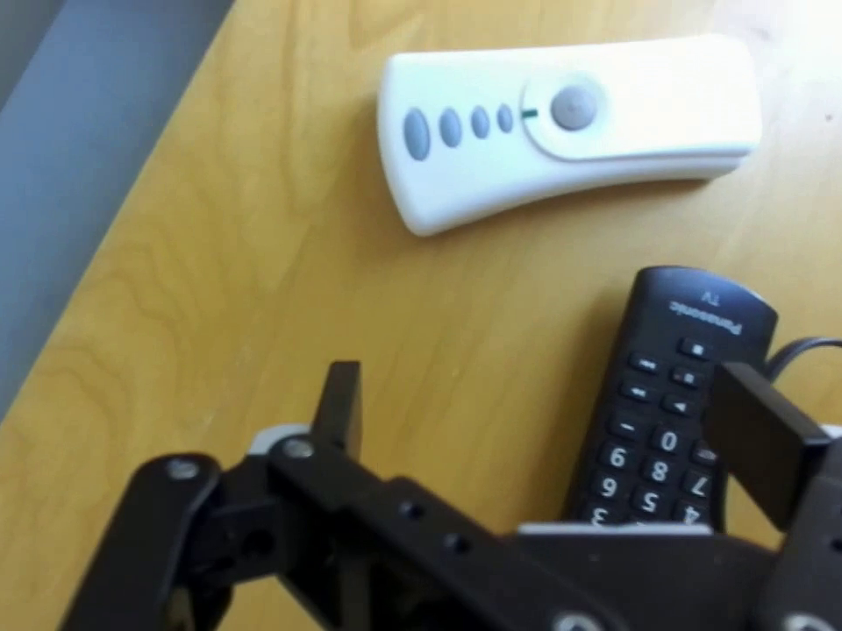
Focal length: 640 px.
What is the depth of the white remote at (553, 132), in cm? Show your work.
Physical size ≈ 13.0 cm
Edges: (380, 147), (760, 115)
Apparent size = √((760 - 380)² + (147 - 115)²) = 381 px
Distance from the camera = focal length · physical size / apparent size = 640 · 13.0 / 381 = 21.8 cm
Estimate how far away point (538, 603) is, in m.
0.072
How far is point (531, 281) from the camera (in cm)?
24.3
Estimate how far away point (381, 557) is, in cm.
8.7
